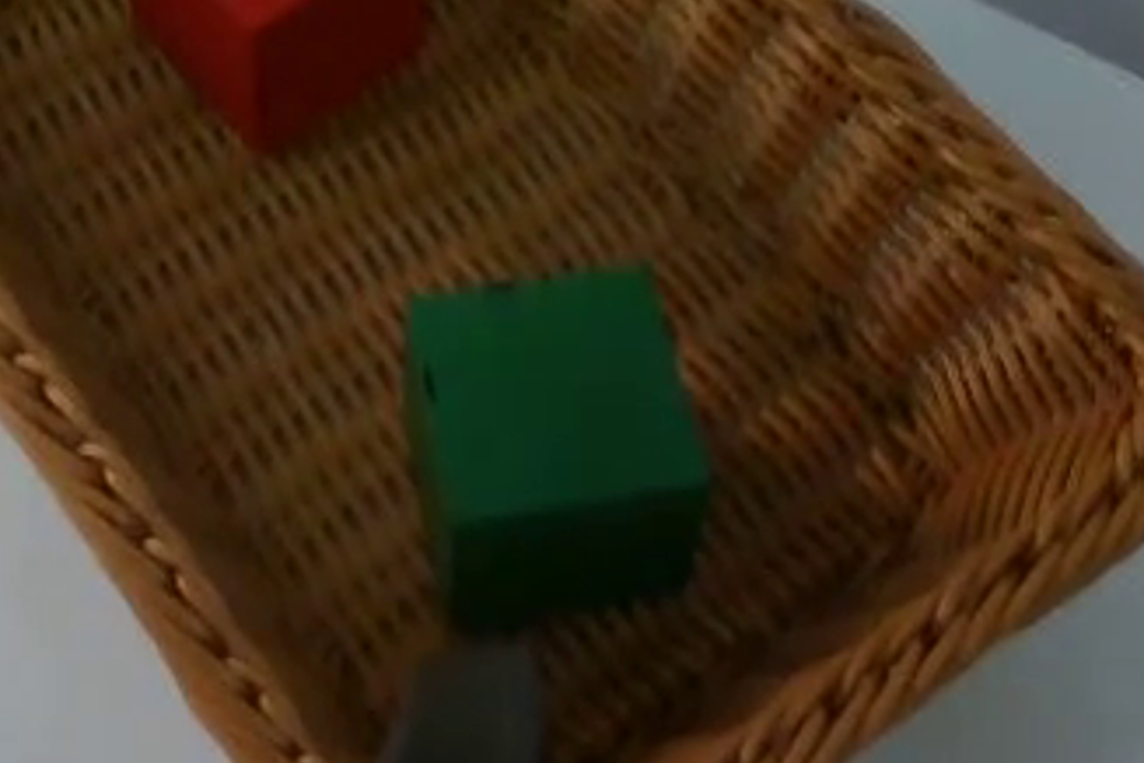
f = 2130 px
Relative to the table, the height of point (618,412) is 6.3cm.
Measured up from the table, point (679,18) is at 4.0cm.
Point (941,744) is 0.0cm above the table.
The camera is 41.7cm above the table.
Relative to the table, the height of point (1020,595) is 6.7cm.
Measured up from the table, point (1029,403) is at 4.0cm.
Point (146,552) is 6.4cm above the table.
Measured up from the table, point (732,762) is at 6.5cm.
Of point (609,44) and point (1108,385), point (1108,385) is higher.
